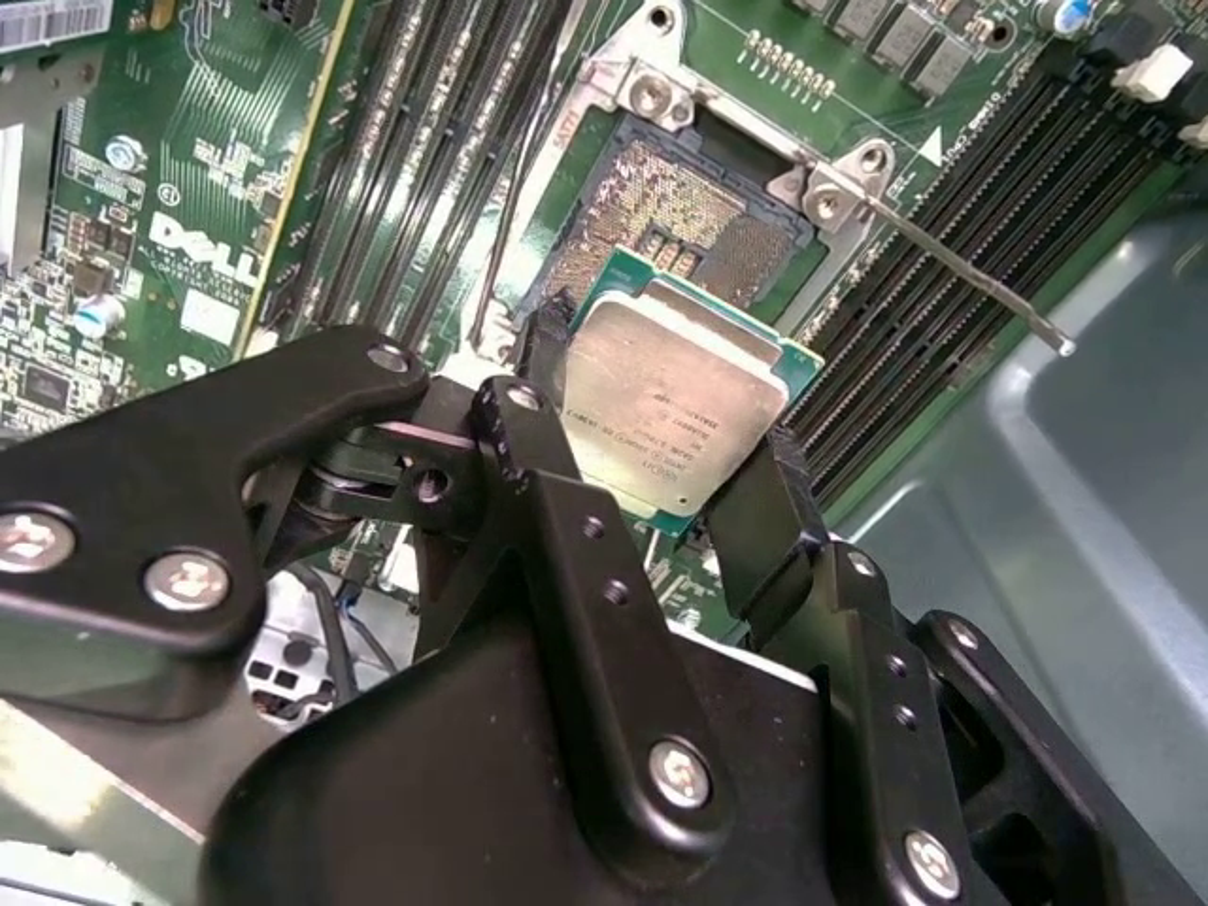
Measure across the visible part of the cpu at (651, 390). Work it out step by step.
Real span: about 4.4 cm
Endpoints: (569, 342), (752, 450)
Span in the image = sqrt((752 - 569)^2 + (450 - 342)^2) = 212 px
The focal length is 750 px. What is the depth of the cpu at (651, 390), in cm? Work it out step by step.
Distance from the camera = focal length * real span / span in the image = 750 * 4.4 / 212 = 15.6 cm
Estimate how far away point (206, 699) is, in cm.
6.1
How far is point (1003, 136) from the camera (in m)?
0.159
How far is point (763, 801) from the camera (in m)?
0.073
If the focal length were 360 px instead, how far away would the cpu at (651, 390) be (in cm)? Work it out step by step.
Distance from the camera = focal length * real span / span in the image = 360 * 4.4 / 212 = 7.5 cm
